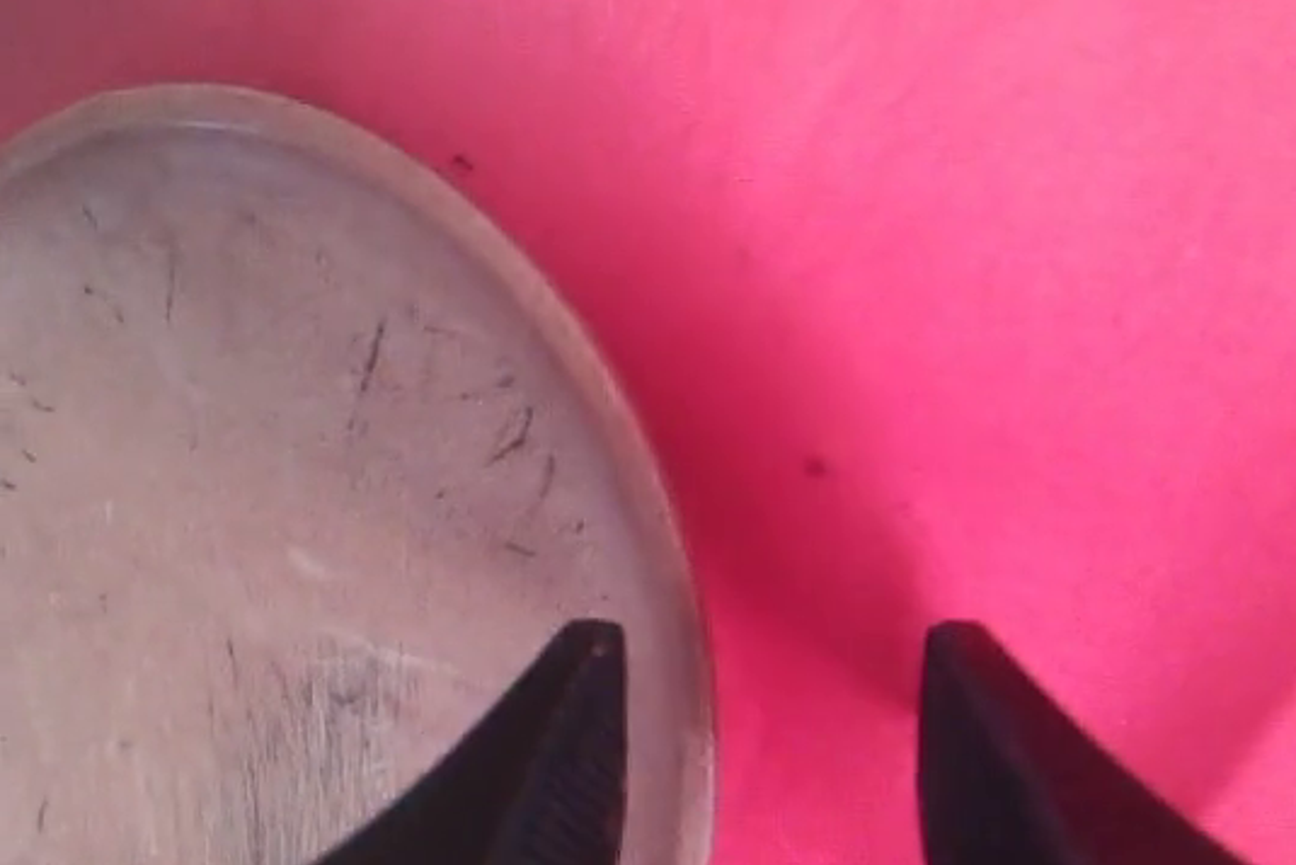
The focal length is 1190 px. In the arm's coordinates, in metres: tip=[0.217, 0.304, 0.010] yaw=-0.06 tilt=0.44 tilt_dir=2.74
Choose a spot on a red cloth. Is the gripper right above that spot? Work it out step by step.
Red cloth: at (1088, 207)
Where the gripper would land: (842, 643)
Error right in the image ≈ 0.023 m
Error up in the image ≈ 0.049 m
Image right, in the arm's axes = (cos(yaw), sin(yaw)) = (cos(-0.06), sin(-0.06)) = (0.998, -0.060)
Image up, in the arm's axes = (-sin(yaw), cos(yaw)) = (0.060, 0.998)
Move = error right × image right + error up × image up = 0.023 × (0.998, -0.060) + 0.049 × (0.060, 0.998) = (0.026, 0.048) m
Goal = tip + move = (0.217, 0.304) + (0.026, 0.048) = (0.243, 0.352) m
Distance to move = √(0.026² + 0.048²) = 0.055 m
Lined up (within 0.02 m)? 0.055 ≥ 0.02, so no
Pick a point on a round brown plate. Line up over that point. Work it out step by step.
Round brown plate: at (267, 546)
Where the gripper would land: (842, 643)
Error right in the image ≈ -0.078 m
Error up in the image ≈ 0.000 m
Image right, in the arm's axes = (cos(yaw), sin(yaw)) = (cos(-0.06), sin(-0.06)) = (0.998, -0.060)
Image up, in the arm's axes = (-sin(yaw), cos(yaw)) = (0.060, 0.998)
Move = error right × image right + error up × image up = -0.078 × (0.998, -0.060) + 0.000 × (0.060, 0.998) = (-0.078, 0.005) m
Goal = tip + move = (0.217, 0.304) + (-0.078, 0.005) = (0.139, 0.309) m
Distance to move = √((-0.078)² + 0.005²) = 0.078 m
Already lined up (within 0.02 m)? 0.078 ≥ 0.02, so no
